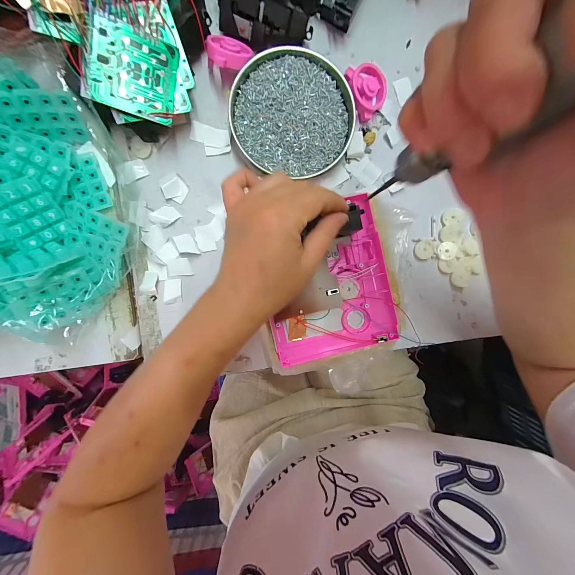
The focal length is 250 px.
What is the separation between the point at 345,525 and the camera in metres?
0.165

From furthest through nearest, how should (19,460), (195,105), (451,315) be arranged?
(19,460), (451,315), (195,105)

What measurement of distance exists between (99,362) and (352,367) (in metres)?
0.288

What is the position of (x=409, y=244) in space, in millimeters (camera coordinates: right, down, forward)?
(155, -54, 320)

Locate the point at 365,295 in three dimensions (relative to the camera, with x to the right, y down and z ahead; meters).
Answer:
(0.087, 0.009, 0.284)

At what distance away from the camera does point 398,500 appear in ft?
0.567

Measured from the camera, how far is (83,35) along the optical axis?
221 mm

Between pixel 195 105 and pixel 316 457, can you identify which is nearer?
pixel 316 457

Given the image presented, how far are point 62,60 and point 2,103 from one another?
0.070 metres

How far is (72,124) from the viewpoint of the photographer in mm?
257

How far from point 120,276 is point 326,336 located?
234 mm

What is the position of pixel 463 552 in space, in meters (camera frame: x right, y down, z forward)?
(0.099, 0.149, 0.142)

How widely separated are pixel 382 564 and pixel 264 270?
0.594 feet

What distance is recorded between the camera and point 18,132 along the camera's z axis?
24.1 cm

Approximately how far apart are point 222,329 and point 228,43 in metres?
0.298

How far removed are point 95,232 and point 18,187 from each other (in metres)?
0.067

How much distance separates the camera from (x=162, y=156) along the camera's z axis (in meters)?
0.290

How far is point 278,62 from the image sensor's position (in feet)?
0.907

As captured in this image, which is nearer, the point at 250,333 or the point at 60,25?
the point at 250,333

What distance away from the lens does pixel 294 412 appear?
1.258 feet

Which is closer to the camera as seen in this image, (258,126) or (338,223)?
(338,223)

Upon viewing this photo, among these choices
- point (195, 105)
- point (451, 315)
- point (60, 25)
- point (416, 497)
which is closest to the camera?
point (416, 497)

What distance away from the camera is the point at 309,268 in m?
0.192
